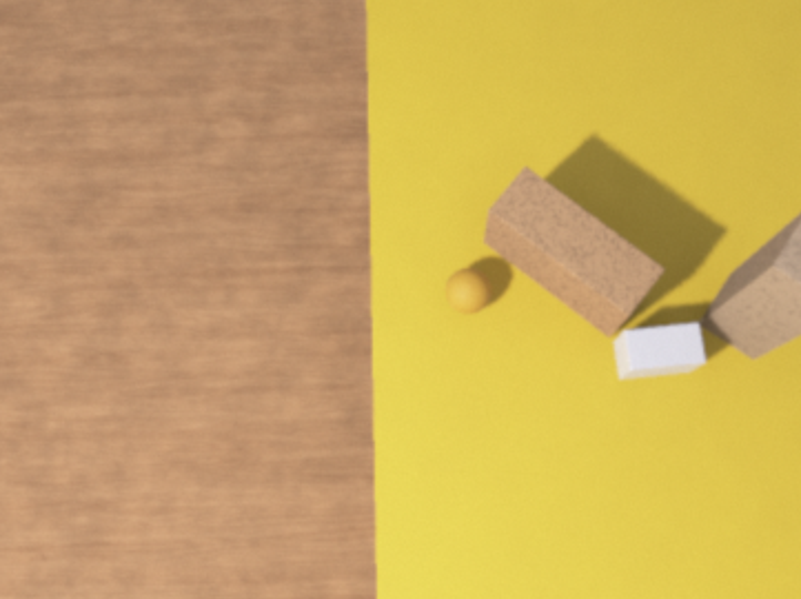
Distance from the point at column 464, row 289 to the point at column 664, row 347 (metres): 0.17 m
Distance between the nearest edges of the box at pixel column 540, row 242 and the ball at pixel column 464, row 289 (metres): 0.03 m
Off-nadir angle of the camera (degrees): 14 degrees
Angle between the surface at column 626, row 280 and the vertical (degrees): 90 degrees
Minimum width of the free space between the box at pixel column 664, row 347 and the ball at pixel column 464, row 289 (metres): 0.11 m
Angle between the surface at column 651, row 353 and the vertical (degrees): 89 degrees
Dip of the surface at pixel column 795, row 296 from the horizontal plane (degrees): 89 degrees
